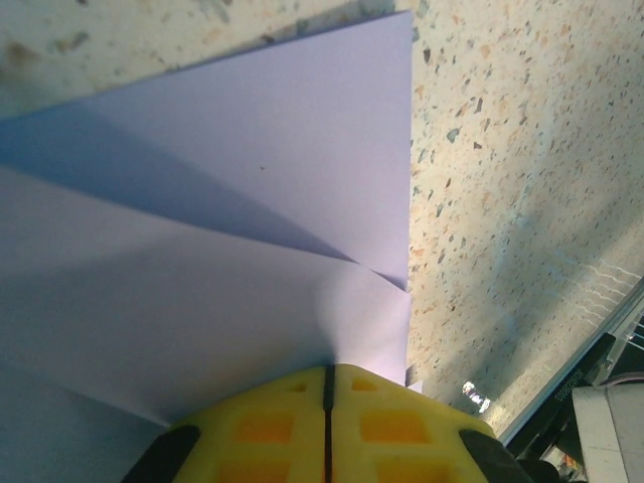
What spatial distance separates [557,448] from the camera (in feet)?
1.139

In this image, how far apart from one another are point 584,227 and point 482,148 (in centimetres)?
12.5

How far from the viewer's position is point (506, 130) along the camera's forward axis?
10.1 centimetres

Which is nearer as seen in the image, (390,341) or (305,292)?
(305,292)

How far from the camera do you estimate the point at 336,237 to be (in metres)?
0.076

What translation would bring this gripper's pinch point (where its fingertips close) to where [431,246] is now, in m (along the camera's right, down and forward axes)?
(0.027, -0.033, 0.008)

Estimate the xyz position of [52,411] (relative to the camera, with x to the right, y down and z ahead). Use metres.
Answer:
(-0.037, 0.024, 0.054)

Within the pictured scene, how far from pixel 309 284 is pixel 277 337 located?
0.040 feet

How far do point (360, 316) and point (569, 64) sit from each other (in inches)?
3.59

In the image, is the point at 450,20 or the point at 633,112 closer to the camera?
the point at 450,20

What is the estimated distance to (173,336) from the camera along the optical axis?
0.061m

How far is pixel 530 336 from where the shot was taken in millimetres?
207

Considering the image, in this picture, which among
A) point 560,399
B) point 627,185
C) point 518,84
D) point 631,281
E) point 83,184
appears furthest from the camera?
point 631,281

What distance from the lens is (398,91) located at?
7.0 cm

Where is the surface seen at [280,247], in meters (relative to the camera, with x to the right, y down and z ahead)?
(-0.007, 0.001, 0.068)

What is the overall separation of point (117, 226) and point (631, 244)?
0.348 m

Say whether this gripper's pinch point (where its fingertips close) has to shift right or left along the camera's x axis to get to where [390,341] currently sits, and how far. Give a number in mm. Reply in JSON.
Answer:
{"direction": "right", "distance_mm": 17}

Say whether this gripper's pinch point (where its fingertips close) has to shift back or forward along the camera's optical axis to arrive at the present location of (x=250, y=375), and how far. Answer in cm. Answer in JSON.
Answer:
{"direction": "back", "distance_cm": 1.7}

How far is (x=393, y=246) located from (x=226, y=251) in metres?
0.041

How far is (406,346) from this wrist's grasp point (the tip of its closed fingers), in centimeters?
3.0

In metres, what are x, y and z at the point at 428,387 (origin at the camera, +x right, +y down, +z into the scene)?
(0.038, 0.053, 0.141)

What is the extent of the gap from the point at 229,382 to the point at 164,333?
0.019 metres

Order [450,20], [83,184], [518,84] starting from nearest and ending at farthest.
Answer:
[83,184] < [450,20] < [518,84]

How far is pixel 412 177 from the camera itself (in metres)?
0.083

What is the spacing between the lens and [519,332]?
0.622 ft

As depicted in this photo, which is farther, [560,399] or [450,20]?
[560,399]

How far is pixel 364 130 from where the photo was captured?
0.226 ft
